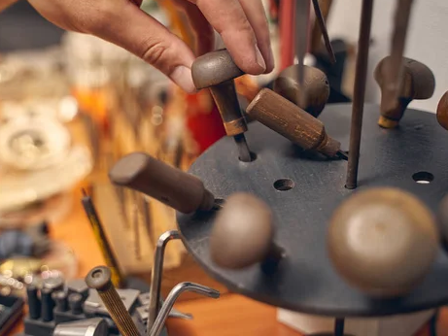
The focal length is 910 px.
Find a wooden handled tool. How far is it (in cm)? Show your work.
Location: (224, 93)
Edge pixels: (208, 52), (249, 161)
Size in the image = √((249 - 208)² + (161 - 52)²) = 116 px
Real size ≈ 7.0 cm
Distance from the camera = focal length × real size / size in the image = 910 × 7.0 / 116 = 54.9 cm
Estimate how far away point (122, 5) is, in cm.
67.9
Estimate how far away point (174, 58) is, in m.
0.670
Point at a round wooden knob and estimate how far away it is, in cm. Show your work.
Location: (383, 241)
Edge pixels: (332, 216), (430, 266)
Size in the image = √((430 - 332)² + (266 - 216)²) = 110 px
Real size ≈ 5.3 cm
Distance from the camera = focal length × real size / size in the image = 910 × 5.3 / 110 = 43.8 cm
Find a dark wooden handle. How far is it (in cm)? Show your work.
Location: (161, 183)
Edge pixels: (116, 164), (213, 203)
Size in the image = √((213 - 116)² + (203 - 164)²) = 105 px
Real size ≈ 5.7 cm
Distance from the camera = focal length × real size / size in the image = 910 × 5.7 / 105 = 49.4 cm
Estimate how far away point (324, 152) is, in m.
0.563
